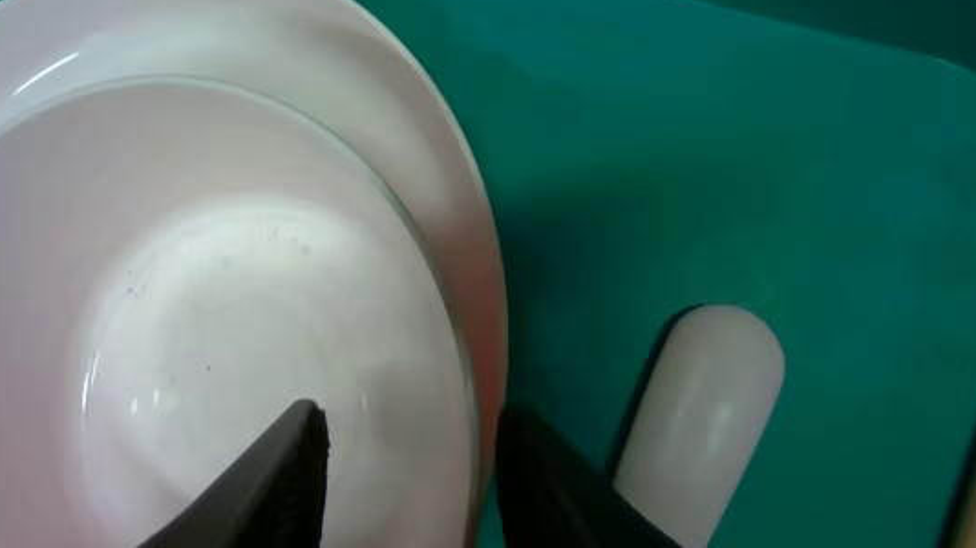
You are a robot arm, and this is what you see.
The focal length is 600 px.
**does the gripper's pointing line pass within 20 millimetres of the small pale pink bowl located at (196, 346)
True or false?**
False

**So if I just push forward from here, do I pass within 30 millimetres of the white fork located at (708, 402)? True or false?**
False

**In the wrist camera image, what side-to-side and up-down translation aligns the tool tip with the white plate located at (196, 17)? Answer in a sentence.**
The move is 55 millimetres to the left and 55 millimetres up.

**If the gripper moves 50 millimetres in the direction it points, is it still short of the small pale pink bowl located at (196, 346), or not? True or false?**
False

